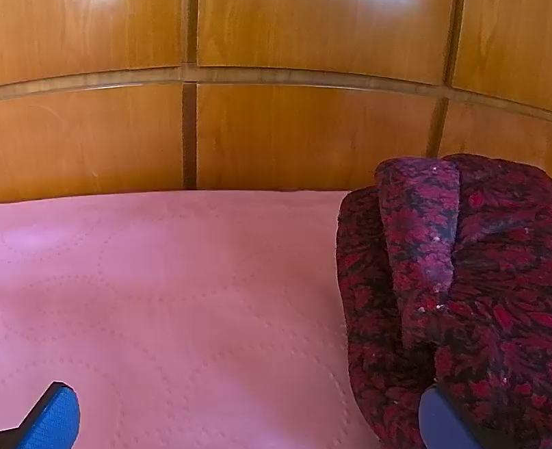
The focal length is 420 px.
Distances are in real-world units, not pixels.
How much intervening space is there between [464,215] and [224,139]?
42.6 centimetres

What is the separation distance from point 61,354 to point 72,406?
0.201 meters

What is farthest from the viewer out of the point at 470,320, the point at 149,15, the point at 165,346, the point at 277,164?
the point at 277,164

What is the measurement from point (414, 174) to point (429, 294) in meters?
0.102

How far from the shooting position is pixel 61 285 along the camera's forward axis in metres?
0.343

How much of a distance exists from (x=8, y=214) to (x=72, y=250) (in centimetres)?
16.0

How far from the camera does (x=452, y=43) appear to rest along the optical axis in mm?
581

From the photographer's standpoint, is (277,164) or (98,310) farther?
(277,164)

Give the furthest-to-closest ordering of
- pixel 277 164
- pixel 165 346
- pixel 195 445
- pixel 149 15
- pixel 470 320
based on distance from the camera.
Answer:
pixel 277 164 → pixel 149 15 → pixel 165 346 → pixel 195 445 → pixel 470 320

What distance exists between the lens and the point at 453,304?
184mm

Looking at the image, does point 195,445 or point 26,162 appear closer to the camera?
point 195,445

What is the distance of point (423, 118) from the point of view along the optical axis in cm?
64.8

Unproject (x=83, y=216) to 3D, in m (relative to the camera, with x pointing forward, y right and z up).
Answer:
(0.461, -0.224, 0.013)

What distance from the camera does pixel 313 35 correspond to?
1.791 feet

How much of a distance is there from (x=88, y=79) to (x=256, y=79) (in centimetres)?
23.0

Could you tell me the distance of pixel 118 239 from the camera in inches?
16.38

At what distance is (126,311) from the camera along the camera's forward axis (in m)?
0.319

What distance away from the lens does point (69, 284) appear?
345 millimetres

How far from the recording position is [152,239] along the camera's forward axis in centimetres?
42.1

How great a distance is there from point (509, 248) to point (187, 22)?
467 millimetres

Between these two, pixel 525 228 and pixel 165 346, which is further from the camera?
pixel 165 346

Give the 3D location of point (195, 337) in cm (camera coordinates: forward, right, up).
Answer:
(30.2, -5.9, -8.3)

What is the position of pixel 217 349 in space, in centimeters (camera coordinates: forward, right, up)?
(29.3, -4.2, -8.9)
